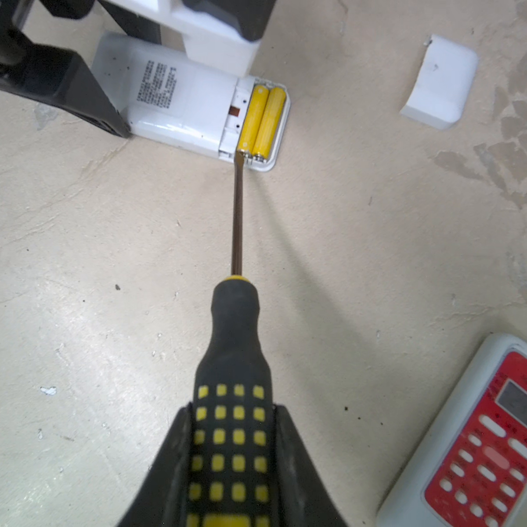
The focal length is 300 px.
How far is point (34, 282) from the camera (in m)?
0.189
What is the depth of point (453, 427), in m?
0.166
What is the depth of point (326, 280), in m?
0.190
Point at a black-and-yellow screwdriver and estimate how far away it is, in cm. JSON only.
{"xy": [233, 474], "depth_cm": 6.6}
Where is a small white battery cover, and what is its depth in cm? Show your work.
Location: (435, 103)
Edges: (418, 74), (468, 94)
Span in pixels = √((468 - 418)² + (94 - 74)²) = 54 px
Physical span ≈ 3.5 cm
Distance = focal length · physical span / span in pixels = 300 · 3.5 / 54 = 19.4 cm
